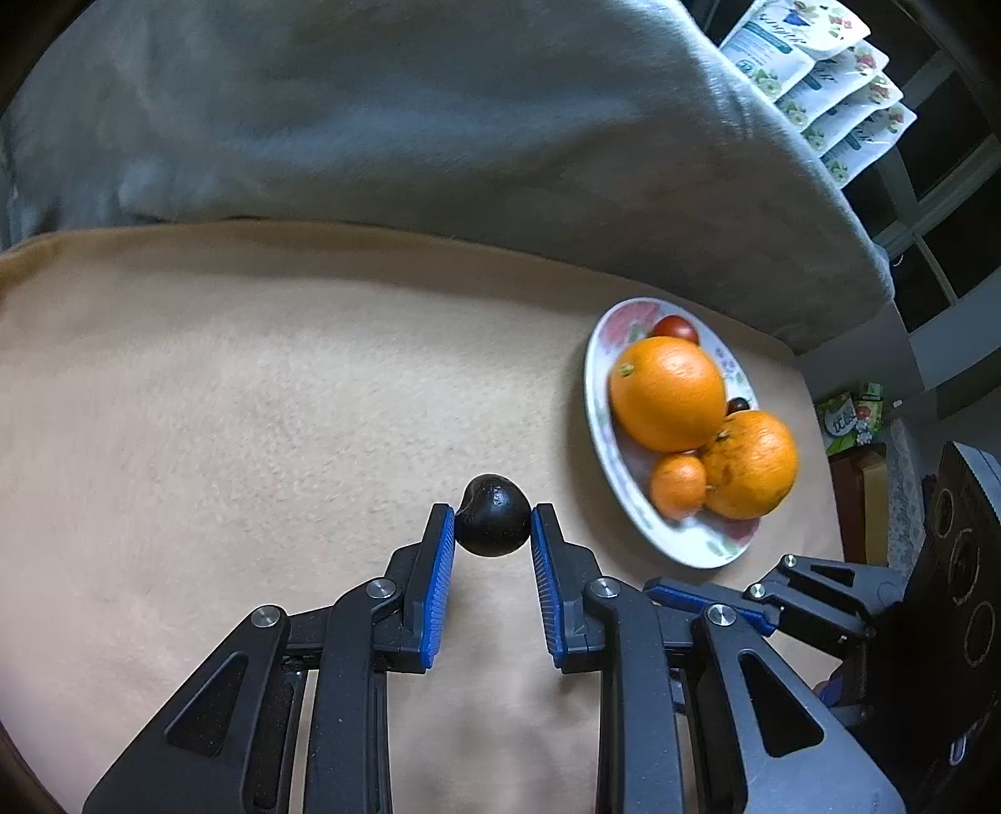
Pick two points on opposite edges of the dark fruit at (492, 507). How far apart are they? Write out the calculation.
Physical size ≈ 2.7 cm
Endpoints: (490, 556), (495, 474)
Size in the image = sqrt((495 - 490)^2 + (556 - 474)^2) = 82 px
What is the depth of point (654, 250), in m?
0.229
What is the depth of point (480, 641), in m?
0.154
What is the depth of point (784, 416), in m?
0.326
